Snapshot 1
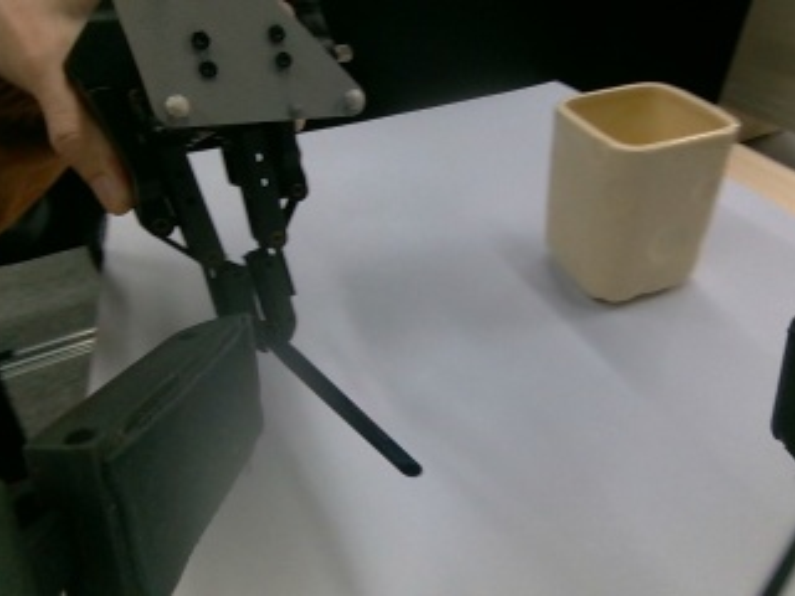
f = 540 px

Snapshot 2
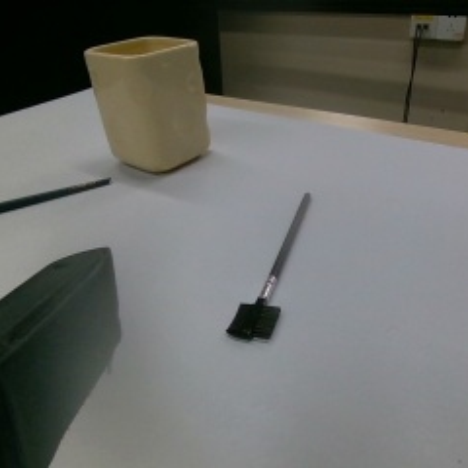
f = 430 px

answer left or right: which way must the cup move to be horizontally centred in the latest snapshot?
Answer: right
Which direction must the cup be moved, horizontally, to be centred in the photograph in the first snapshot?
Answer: left
